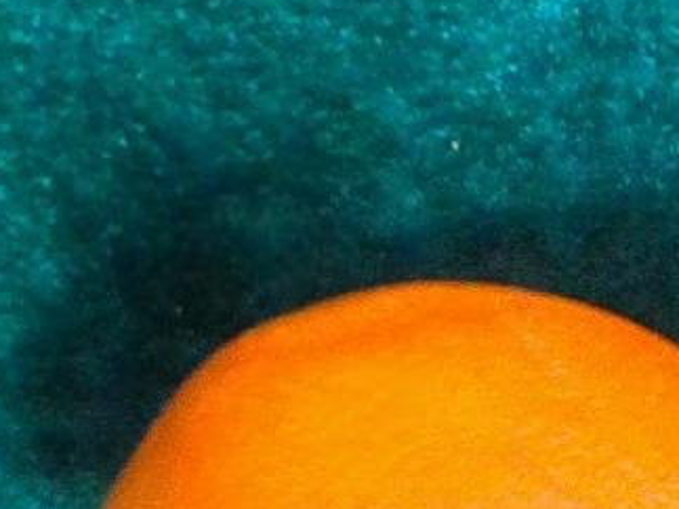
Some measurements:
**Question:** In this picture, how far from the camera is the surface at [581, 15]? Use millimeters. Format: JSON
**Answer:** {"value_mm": 127}

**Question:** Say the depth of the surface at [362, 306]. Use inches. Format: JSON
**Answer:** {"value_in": 4.5}

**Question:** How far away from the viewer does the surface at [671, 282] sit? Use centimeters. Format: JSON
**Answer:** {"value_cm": 13.9}

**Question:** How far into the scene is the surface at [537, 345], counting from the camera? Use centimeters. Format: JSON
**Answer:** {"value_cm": 10.8}

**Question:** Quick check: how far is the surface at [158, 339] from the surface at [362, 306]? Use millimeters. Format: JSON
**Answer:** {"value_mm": 35}

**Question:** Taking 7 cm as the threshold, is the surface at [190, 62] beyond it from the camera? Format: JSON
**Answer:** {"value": true}

